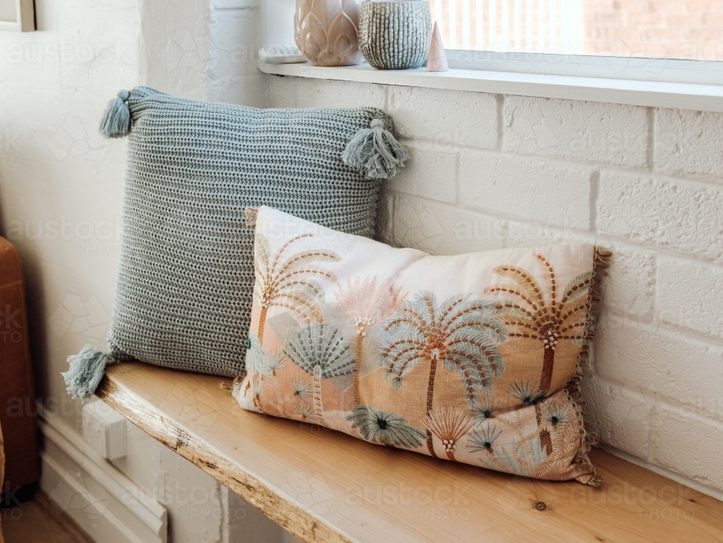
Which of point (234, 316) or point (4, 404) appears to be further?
point (4, 404)

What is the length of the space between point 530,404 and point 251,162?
1.67 feet

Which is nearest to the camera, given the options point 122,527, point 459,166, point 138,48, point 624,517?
point 624,517

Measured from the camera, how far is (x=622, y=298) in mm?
864

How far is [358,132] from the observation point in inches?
41.6

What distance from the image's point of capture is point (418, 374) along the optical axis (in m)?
0.82

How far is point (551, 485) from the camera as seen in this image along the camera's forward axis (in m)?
0.83

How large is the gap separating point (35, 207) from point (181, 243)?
904mm

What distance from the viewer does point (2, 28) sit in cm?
162

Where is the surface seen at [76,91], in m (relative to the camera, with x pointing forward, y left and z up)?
(1.51, 0.58, 0.37)

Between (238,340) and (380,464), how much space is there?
11.5 inches

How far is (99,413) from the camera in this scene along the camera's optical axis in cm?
164

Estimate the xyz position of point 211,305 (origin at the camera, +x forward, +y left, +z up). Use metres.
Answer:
(1.04, 0.21, -0.05)

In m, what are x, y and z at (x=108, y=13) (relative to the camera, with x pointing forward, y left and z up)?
(1.36, 0.46, 0.47)

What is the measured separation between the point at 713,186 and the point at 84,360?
88 centimetres

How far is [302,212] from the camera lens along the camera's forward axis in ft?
3.41

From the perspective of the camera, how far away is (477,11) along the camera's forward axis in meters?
1.11

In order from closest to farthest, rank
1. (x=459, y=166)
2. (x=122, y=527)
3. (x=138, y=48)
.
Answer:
(x=459, y=166), (x=138, y=48), (x=122, y=527)

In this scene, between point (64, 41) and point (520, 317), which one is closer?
point (520, 317)

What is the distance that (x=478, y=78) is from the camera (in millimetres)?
958

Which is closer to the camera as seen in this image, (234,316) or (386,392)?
(386,392)

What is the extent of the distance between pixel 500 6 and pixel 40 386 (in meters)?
1.54

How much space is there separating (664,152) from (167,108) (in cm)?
69
